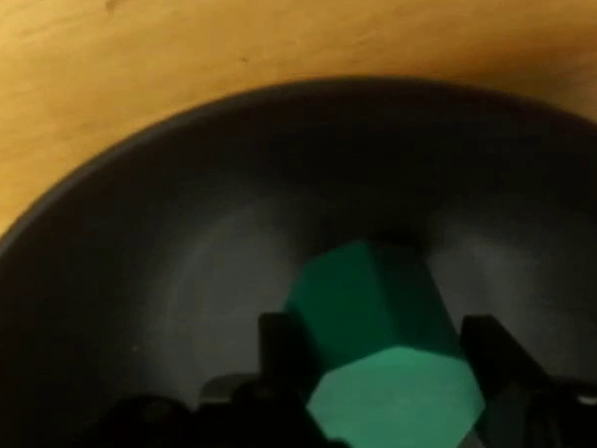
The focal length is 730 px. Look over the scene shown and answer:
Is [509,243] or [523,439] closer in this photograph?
[523,439]

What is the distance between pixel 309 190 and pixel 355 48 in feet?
0.114

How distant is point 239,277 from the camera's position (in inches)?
7.59

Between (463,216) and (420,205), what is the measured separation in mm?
10

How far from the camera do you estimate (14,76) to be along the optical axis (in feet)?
0.585

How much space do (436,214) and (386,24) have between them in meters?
0.046

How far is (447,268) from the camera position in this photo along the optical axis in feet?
0.620

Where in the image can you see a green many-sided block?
[394, 409]

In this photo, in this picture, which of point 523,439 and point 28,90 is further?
point 28,90

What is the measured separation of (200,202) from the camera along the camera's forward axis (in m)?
0.170

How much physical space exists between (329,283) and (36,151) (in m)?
0.085

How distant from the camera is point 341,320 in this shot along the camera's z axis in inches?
5.94

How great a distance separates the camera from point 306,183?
173mm

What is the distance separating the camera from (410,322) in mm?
147

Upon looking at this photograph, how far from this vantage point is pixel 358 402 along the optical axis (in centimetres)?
14.4

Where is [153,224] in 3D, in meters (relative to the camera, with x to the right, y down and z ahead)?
(-0.034, 0.000, 0.167)

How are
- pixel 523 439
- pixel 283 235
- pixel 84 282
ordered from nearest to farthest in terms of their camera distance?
pixel 523 439, pixel 84 282, pixel 283 235

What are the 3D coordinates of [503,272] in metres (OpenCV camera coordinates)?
(0.051, 0.012, 0.186)
